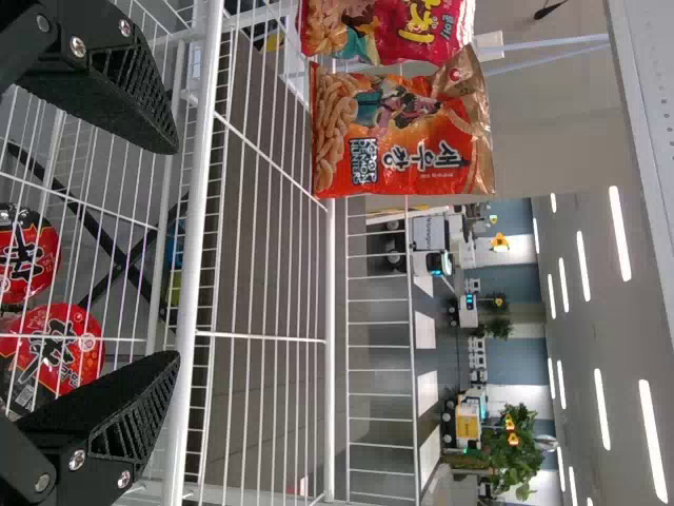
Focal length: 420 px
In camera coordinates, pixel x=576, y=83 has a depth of 1.43 meters.
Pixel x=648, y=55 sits 0.45 meters from the camera.
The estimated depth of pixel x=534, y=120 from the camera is 1.47 meters.
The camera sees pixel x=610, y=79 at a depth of 1.39 meters.
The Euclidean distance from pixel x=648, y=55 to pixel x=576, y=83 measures 1.15 meters.
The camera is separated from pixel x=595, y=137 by 1.55 meters.
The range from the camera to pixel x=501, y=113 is 1.52 meters.
